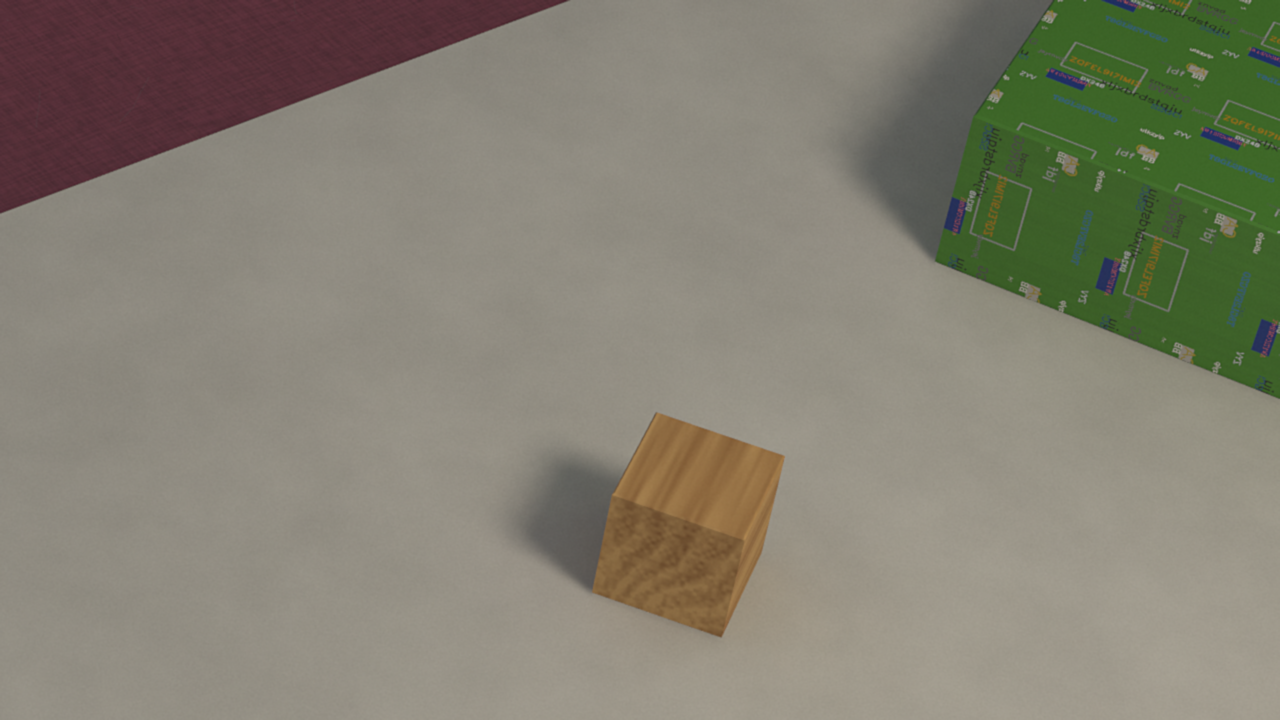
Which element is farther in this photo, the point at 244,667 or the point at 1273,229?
the point at 1273,229

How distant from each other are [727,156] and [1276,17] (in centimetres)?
18.6

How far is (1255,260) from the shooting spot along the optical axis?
3.715ft

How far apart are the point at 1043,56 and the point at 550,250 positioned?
169mm

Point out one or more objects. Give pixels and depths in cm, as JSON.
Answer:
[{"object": "cube", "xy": [687, 524], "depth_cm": 101.7}]

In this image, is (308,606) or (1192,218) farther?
(1192,218)

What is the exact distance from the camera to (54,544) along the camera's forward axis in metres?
1.025

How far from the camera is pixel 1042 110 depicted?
45.39 inches

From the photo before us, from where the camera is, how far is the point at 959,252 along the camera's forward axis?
1.177 meters

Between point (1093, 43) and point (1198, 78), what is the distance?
0.116 feet

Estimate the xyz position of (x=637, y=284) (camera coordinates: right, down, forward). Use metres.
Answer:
(-0.001, -0.023, 1.152)

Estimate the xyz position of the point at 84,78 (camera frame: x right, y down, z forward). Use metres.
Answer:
(-0.342, -0.173, 2.281)

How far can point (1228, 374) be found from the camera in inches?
45.67

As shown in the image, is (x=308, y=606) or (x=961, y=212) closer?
(x=308, y=606)

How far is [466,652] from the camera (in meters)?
1.018

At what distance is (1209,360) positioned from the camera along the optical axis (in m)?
1.160

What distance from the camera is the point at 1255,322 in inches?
45.07

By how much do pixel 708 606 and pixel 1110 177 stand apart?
206 mm
